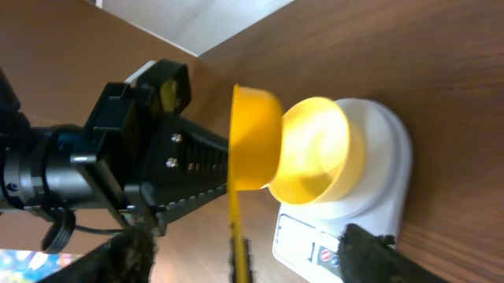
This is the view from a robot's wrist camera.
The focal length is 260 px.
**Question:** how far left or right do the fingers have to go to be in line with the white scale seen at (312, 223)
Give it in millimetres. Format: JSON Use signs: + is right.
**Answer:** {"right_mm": 74}

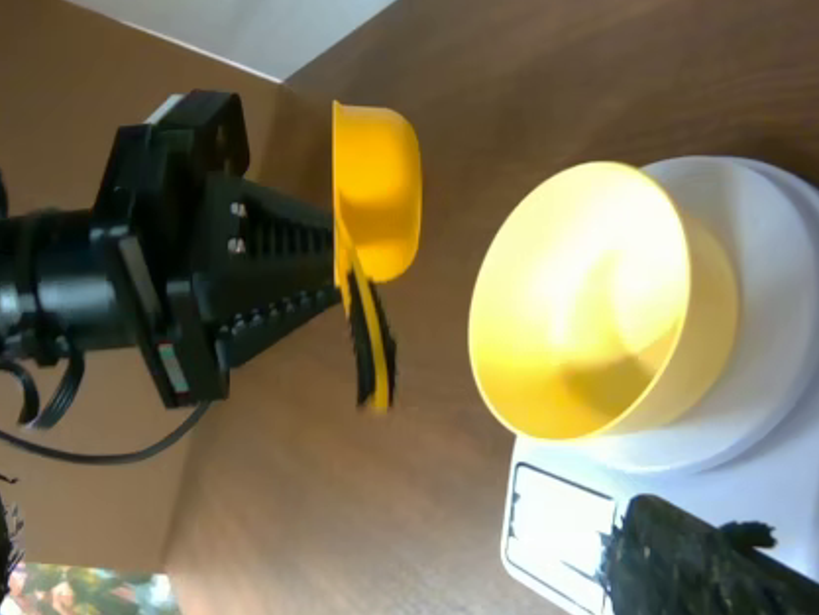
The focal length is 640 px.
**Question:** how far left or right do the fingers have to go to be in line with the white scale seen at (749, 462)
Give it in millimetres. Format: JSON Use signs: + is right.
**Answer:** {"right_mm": 163}

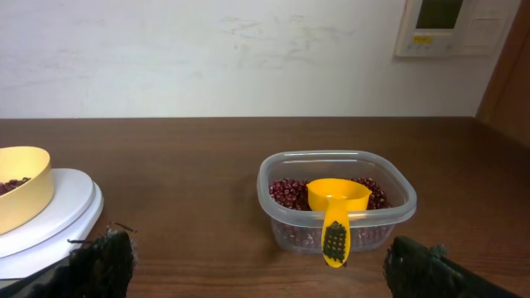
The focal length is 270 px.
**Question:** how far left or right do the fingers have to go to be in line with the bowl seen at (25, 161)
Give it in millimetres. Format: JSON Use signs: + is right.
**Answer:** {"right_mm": -288}

